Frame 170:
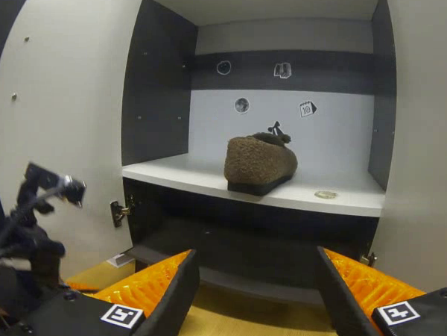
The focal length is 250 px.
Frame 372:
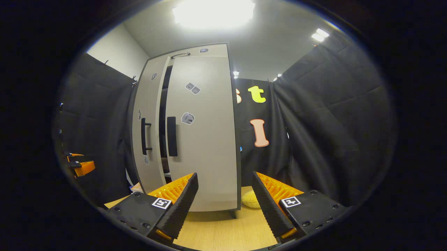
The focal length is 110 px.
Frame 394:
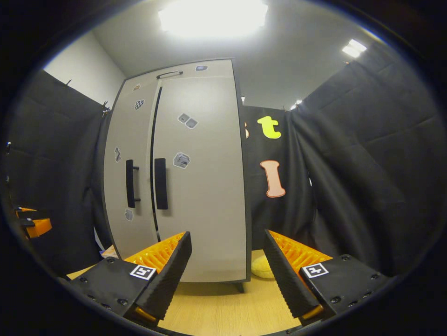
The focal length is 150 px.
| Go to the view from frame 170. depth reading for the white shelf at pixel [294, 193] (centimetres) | 34.9 |
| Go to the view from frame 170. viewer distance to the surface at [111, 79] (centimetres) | 39.4 |
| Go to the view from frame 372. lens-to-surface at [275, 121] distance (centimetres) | 116.6 |
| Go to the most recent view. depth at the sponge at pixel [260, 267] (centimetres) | 48.9 |
